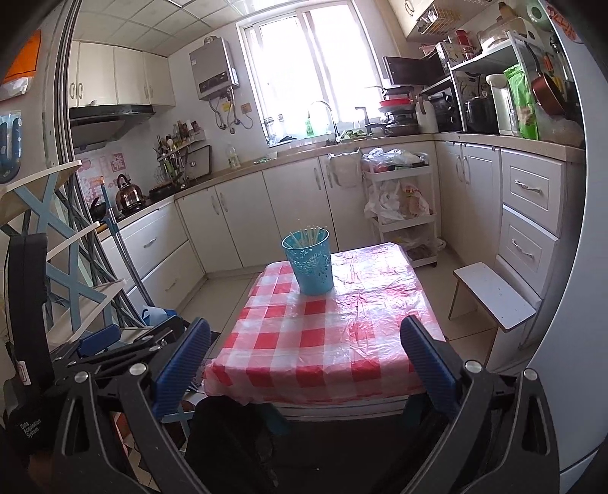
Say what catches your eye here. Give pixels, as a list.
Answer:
- bright window [312, 72]

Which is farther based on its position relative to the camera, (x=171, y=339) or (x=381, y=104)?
(x=381, y=104)

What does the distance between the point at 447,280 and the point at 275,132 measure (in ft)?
5.838

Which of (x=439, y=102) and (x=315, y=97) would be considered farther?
(x=315, y=97)

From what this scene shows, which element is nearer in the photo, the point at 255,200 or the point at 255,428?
the point at 255,428

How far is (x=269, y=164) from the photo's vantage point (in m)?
1.408

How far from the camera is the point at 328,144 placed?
63.17 inches

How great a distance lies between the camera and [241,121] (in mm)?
1763

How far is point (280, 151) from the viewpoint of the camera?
185.0 cm

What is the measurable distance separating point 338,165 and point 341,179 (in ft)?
0.302

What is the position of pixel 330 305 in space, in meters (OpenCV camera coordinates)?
(0.065, 0.135, 0.605)

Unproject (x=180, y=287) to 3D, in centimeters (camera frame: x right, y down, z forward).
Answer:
(-92.5, 24.9, 153.7)

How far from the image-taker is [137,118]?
126.2 cm

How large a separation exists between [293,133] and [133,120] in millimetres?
1401

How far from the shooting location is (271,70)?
1.608 m

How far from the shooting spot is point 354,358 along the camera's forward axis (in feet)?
1.394

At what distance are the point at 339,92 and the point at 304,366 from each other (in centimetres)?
202.9

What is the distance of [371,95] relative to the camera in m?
1.536
